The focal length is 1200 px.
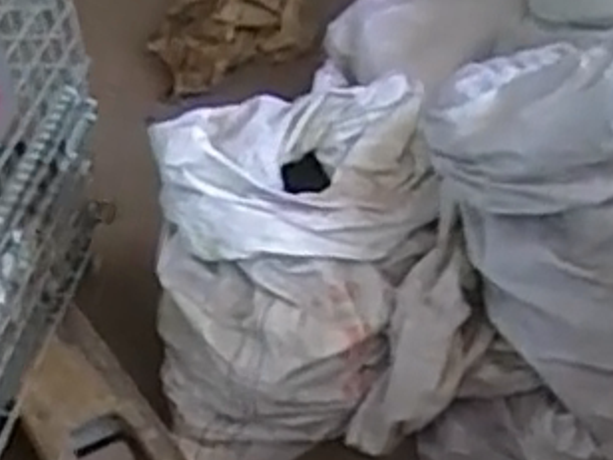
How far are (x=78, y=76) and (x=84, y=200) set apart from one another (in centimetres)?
20.3

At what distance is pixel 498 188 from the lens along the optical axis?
128.9 centimetres

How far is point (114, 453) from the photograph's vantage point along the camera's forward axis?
1544 millimetres

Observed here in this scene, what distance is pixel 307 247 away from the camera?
141.7cm

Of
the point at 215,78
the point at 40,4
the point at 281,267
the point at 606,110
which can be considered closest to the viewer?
the point at 606,110

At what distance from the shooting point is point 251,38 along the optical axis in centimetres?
240.9

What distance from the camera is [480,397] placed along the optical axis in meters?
1.441

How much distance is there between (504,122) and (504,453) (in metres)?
0.414

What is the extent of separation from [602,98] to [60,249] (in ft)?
2.746

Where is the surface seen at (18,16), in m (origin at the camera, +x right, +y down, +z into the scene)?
(-0.388, -0.288, 1.590)

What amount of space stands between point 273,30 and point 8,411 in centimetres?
110.8

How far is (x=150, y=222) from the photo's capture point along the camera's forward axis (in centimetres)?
197.4

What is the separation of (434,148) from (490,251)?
13.4cm

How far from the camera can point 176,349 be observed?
1.558 m

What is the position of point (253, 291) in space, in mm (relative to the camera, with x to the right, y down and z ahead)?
(-64, 75, 1448)

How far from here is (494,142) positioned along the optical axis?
1284 millimetres

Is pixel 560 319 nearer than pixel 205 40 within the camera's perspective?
Yes

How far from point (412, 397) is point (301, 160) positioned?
36.5 centimetres

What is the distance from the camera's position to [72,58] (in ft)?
5.497

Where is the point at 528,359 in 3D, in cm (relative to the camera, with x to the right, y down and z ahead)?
(24.8, 14.5, 137.1)

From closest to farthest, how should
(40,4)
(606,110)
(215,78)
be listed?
1. (606,110)
2. (40,4)
3. (215,78)

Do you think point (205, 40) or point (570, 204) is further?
point (205, 40)

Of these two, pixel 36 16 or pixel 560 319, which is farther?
pixel 36 16
